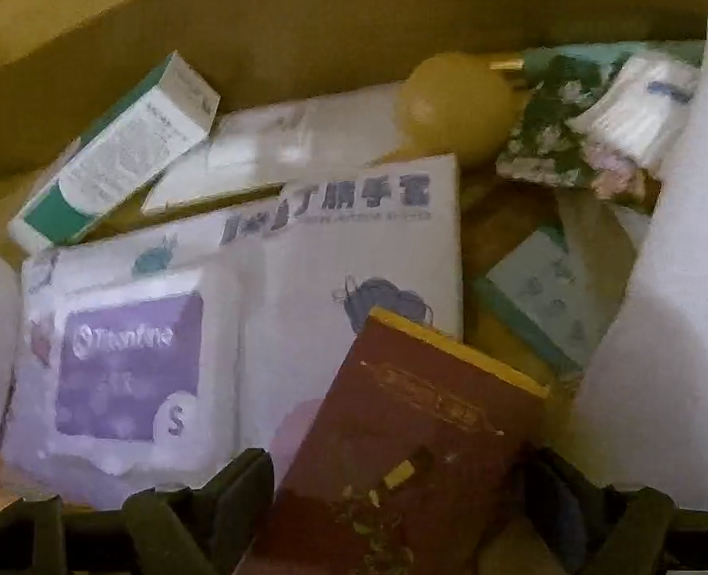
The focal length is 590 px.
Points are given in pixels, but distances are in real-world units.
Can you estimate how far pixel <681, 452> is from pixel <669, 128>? About 93 millimeters.
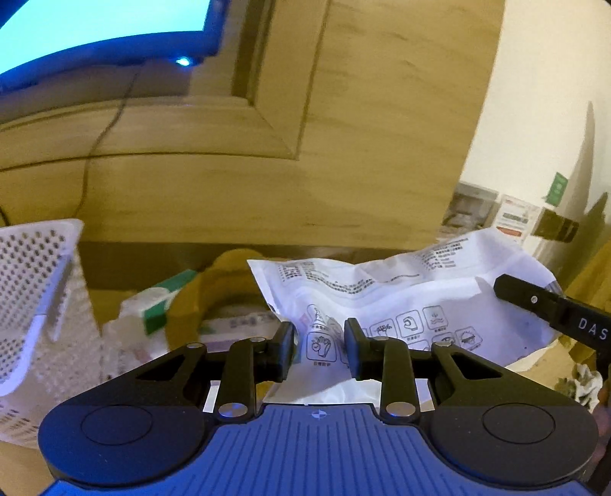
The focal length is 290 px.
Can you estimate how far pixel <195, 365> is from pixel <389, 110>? About 312 millimeters.
